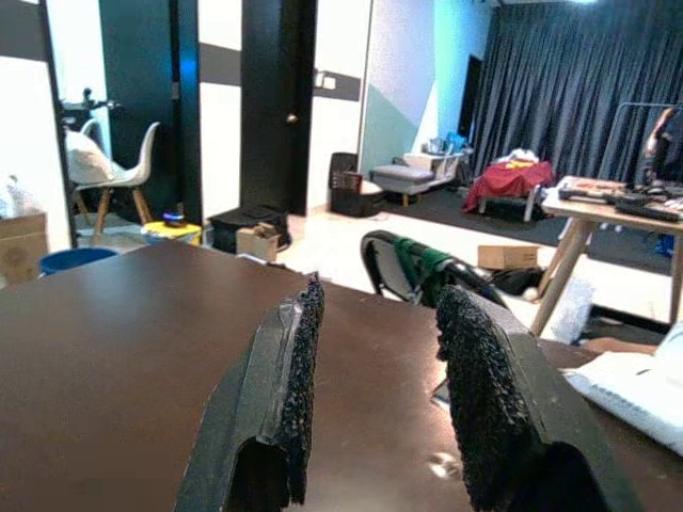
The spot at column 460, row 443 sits 9.1cm from the camera.
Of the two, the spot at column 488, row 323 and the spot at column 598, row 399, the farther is the spot at column 598, row 399.
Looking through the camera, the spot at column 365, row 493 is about 29.0cm away.
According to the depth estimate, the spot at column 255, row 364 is 7.7cm from the camera.
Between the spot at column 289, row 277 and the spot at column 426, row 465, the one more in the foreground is the spot at column 426, row 465.
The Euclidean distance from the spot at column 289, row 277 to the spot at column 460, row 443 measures 57.9cm.
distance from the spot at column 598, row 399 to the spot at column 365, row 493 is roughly 25.8cm
